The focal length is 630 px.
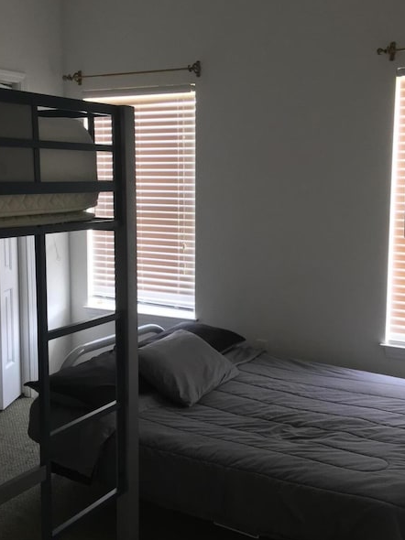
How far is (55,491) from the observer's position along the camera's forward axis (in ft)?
10.3

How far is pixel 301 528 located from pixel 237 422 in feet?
2.12

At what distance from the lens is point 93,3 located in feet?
14.1

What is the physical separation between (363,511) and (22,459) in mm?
2053

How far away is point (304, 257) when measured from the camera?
3728 millimetres

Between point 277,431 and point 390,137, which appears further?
point 390,137

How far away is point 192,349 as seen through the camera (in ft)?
10.6

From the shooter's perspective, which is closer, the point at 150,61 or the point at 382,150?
the point at 382,150

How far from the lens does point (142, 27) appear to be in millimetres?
4127

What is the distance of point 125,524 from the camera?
82.1 inches

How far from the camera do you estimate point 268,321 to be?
3907mm

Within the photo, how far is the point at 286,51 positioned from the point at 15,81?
181cm

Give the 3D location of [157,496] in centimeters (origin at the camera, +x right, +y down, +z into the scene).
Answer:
(-18, 90, 253)

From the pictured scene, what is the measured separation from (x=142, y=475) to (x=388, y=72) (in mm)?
2402

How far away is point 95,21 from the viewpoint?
14.1ft

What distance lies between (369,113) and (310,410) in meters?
1.66

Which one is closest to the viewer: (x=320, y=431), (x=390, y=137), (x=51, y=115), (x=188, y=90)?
(x=51, y=115)

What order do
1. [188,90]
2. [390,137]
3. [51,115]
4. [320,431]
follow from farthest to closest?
[188,90] > [390,137] > [320,431] > [51,115]

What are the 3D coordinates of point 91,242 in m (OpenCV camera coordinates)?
(-0.82, -0.21, 4.65)

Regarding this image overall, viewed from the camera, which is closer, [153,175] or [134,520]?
[134,520]

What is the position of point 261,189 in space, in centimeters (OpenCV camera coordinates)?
(36, -50, 382)

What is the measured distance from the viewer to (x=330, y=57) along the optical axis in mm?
3499

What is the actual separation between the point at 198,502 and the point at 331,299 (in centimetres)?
163
